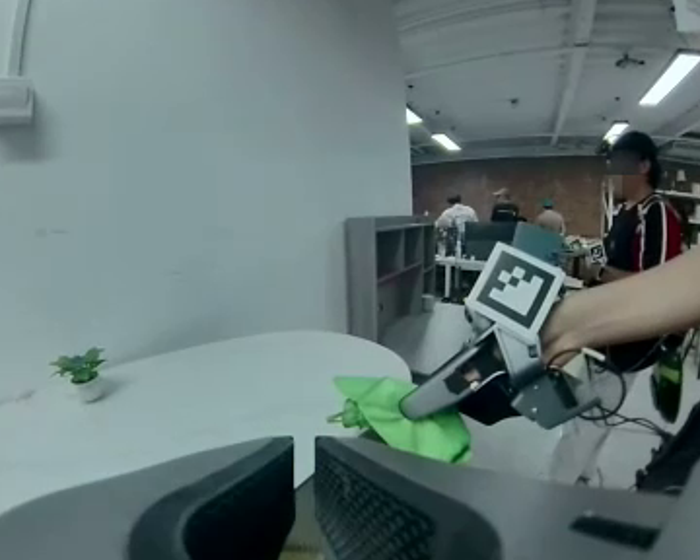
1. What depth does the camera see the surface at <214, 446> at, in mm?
338
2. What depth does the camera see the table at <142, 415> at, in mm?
377
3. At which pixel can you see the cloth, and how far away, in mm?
<403, 419>, 284 millimeters
